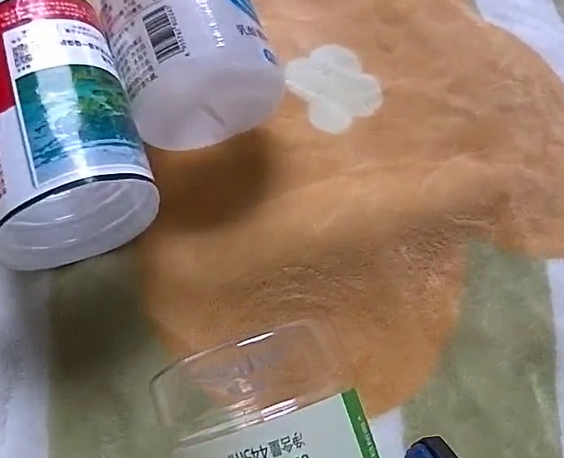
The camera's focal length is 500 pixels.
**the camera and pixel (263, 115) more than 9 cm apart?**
Yes.

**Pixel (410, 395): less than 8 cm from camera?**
No.

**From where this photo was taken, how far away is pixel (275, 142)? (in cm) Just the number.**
21.2

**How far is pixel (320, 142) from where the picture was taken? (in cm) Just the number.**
21.4

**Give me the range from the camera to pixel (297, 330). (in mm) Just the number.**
185

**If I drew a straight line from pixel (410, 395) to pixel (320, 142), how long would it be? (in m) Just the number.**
0.110

